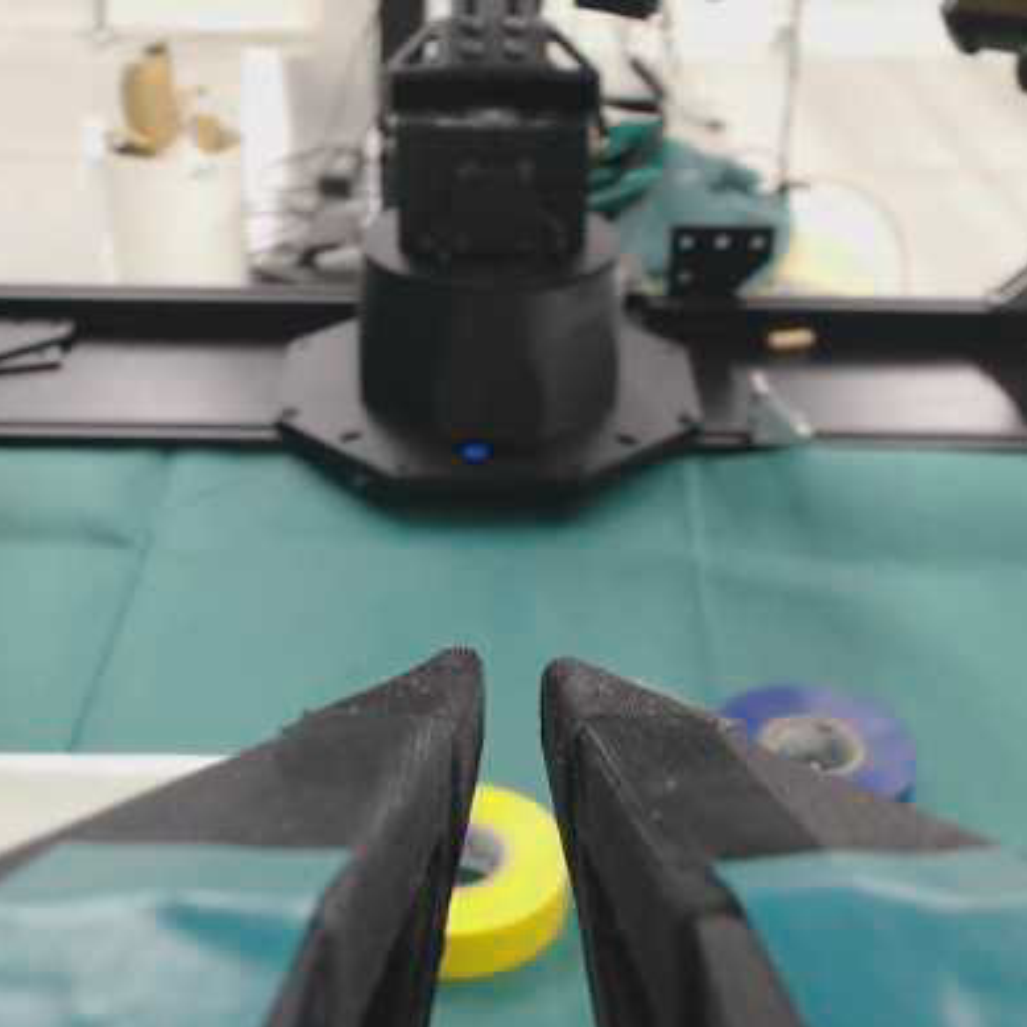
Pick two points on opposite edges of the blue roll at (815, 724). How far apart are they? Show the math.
True span ≈ 7.0 cm
Edge pixels: (742, 694), (915, 765)
Span in pixels = √((915 − 742)² + (765 − 694)²) = 187 px
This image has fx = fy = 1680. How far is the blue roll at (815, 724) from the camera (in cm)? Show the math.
Depth = focal length × true span ÷ span in pixels = 1680 × 7.0 ÷ 187 = 62.9 cm
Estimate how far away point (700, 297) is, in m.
1.00
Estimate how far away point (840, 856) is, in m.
0.10
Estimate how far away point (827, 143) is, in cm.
350.7
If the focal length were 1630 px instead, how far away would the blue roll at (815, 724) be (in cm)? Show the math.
Depth = focal length × true span ÷ span in pixels = 1630 × 7.0 ÷ 187 = 61.0 cm
